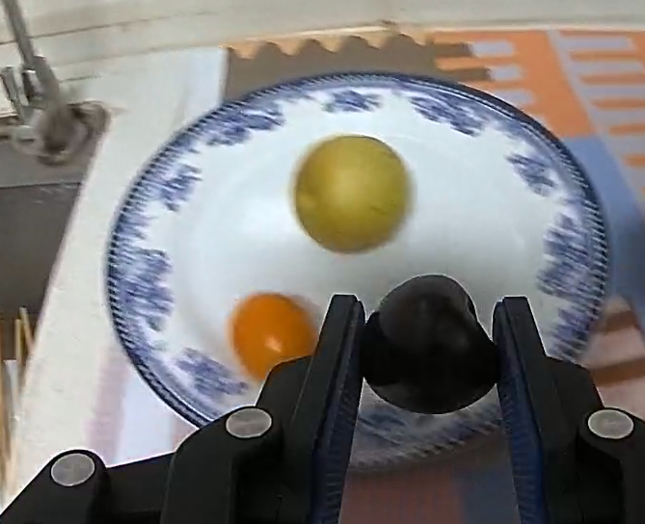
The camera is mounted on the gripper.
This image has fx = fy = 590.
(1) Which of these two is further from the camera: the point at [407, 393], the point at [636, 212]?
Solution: the point at [636, 212]
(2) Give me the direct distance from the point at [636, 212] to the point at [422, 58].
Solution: 0.163 m
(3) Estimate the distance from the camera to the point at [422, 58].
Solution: 0.342 m
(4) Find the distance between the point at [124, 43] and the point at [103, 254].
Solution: 0.185 m
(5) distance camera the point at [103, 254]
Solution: 0.273 m
